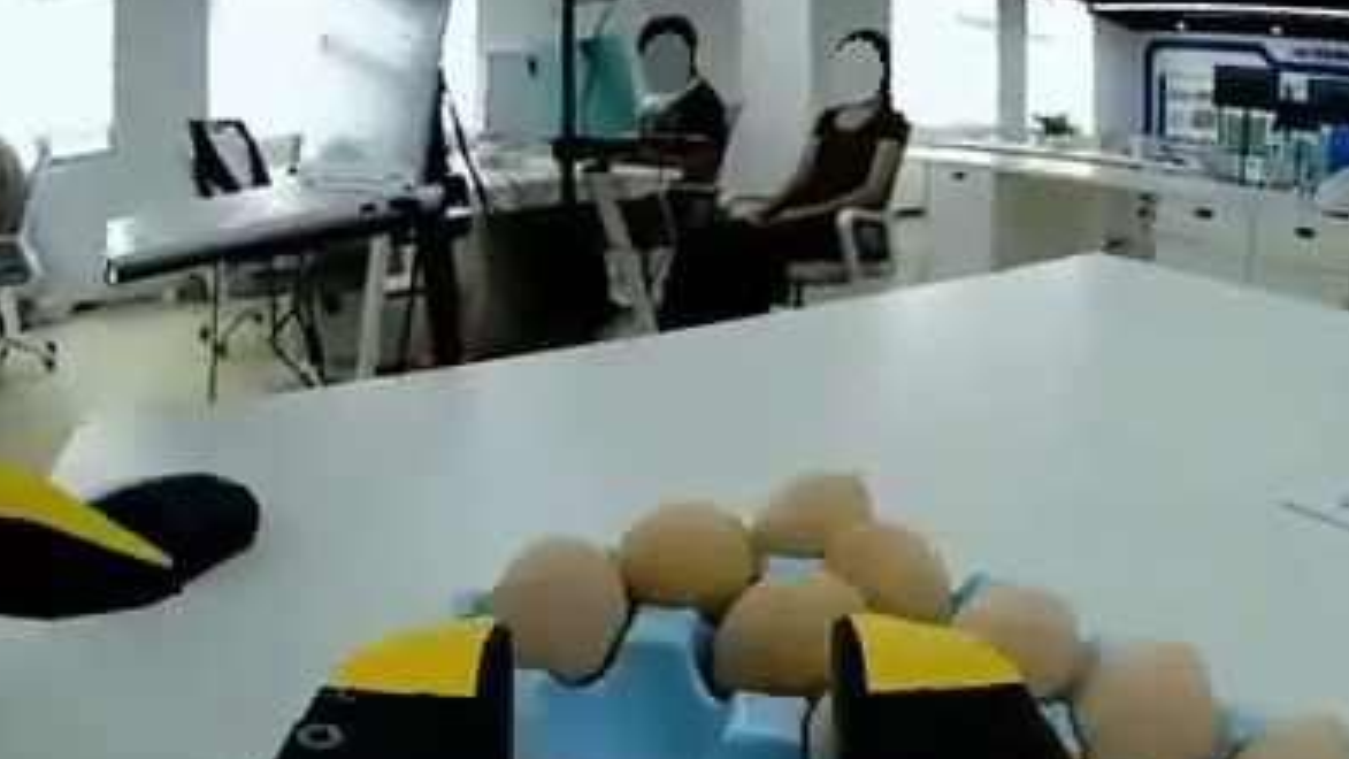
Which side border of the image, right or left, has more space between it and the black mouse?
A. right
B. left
A
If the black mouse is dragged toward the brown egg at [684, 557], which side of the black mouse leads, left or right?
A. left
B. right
B
